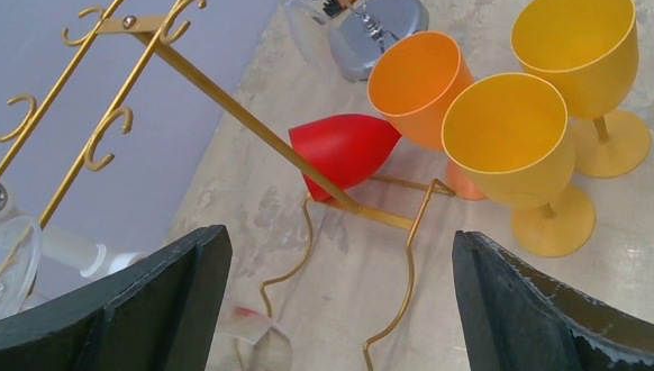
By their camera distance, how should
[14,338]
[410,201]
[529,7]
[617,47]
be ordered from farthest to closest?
[410,201]
[529,7]
[617,47]
[14,338]

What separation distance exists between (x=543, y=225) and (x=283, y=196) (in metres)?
0.334

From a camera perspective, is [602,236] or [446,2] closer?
[602,236]

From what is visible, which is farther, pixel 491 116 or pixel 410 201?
pixel 410 201

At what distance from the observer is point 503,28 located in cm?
56.3

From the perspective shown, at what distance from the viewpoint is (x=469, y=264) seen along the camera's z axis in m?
0.127

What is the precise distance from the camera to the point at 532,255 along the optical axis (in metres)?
0.427

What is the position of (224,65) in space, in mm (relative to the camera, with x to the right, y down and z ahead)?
(-172, -202, 820)

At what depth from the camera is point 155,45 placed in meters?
0.271

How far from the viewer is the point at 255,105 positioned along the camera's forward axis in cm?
77.9

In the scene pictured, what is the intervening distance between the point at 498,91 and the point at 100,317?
315 millimetres

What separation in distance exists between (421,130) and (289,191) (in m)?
0.294

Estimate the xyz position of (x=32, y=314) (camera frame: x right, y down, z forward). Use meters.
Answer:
(-0.050, 0.022, 0.087)

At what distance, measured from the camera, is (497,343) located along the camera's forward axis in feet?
0.330

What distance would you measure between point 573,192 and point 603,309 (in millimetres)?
385

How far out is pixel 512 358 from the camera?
0.091 meters

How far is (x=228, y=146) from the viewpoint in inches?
30.21

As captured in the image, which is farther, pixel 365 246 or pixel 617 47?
pixel 365 246

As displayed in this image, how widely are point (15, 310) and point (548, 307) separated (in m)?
0.206

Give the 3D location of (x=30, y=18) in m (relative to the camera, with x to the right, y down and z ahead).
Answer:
(-0.361, -0.204, 0.605)

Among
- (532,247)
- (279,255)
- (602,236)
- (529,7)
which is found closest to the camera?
(529,7)

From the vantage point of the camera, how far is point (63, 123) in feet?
2.099

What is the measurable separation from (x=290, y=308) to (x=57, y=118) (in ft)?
1.258
